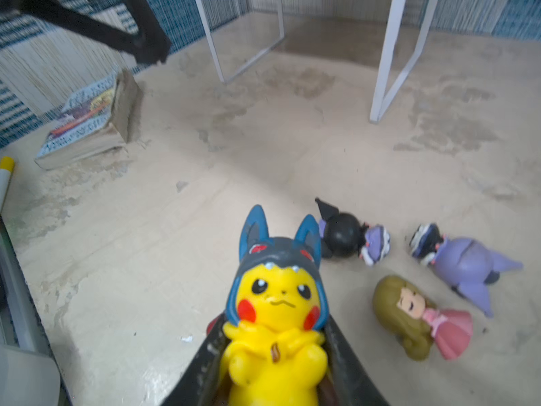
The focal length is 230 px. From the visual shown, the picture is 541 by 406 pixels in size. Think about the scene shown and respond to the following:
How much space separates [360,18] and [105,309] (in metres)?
0.684

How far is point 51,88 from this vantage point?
49.4 centimetres

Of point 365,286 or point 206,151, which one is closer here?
point 365,286

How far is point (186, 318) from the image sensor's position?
0.199 meters

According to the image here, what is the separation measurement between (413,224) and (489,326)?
0.086 m

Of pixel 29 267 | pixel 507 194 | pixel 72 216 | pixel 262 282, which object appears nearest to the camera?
pixel 262 282

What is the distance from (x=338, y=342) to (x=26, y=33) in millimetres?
695

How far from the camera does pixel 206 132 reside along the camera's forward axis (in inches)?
13.89

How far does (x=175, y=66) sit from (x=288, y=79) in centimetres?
28.5

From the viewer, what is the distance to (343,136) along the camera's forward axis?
300 millimetres

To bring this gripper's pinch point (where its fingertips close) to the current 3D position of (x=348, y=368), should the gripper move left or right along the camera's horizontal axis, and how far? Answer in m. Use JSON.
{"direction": "right", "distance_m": 0.020}

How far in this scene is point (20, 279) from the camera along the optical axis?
0.251 metres

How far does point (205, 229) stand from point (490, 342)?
0.818 ft

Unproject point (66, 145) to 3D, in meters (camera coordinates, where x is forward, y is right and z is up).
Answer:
(0.341, -0.301, 0.079)

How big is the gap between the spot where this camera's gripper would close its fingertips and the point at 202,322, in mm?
124

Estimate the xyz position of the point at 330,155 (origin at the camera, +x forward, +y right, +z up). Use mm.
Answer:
(283, 74, 55)

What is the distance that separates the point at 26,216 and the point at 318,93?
0.440m

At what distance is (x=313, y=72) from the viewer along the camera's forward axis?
40.8cm

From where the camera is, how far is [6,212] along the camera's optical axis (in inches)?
12.41

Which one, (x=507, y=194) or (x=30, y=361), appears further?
(x=507, y=194)

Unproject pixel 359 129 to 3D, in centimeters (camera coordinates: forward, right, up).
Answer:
(30.2, 11.9, 9.2)

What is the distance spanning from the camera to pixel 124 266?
0.782ft

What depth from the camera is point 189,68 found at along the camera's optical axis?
1.641 ft

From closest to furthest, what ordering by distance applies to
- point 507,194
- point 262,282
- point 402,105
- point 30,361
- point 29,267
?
1. point 262,282
2. point 30,361
3. point 507,194
4. point 29,267
5. point 402,105

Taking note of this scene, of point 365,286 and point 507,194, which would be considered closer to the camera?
point 365,286

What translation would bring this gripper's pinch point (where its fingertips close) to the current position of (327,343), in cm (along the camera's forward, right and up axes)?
(-2.1, 1.8, 0.7)

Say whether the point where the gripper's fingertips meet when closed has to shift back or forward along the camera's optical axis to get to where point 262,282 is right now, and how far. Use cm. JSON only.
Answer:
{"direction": "back", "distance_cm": 1.9}
